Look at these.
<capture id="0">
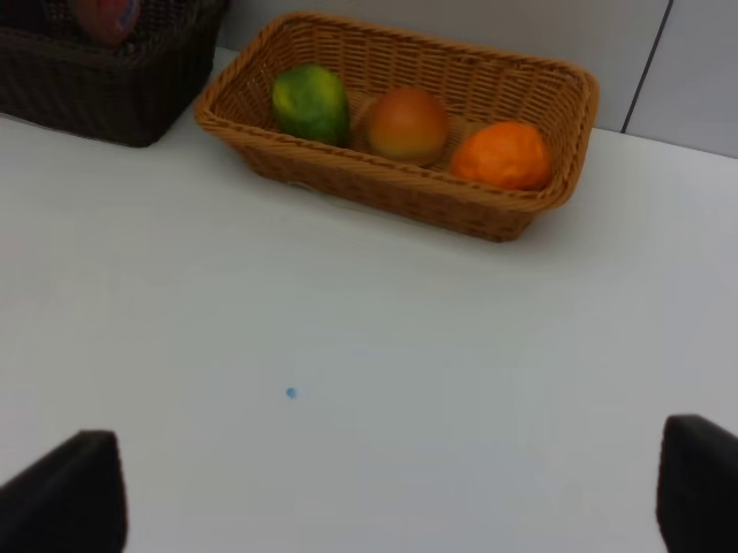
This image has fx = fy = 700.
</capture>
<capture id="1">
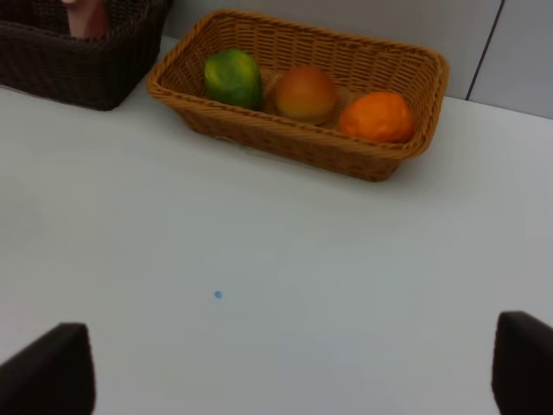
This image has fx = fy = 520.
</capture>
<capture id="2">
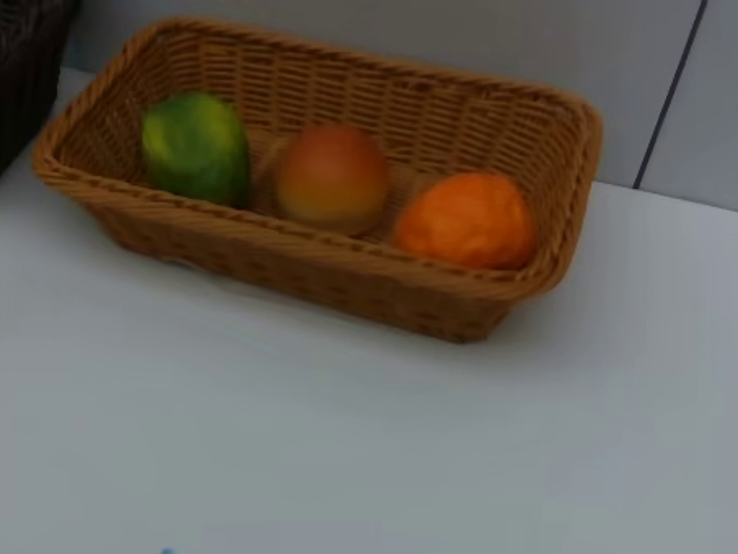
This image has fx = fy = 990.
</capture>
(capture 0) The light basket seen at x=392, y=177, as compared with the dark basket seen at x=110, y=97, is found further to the right in the image.
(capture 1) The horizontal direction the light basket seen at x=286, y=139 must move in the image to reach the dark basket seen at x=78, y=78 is left.
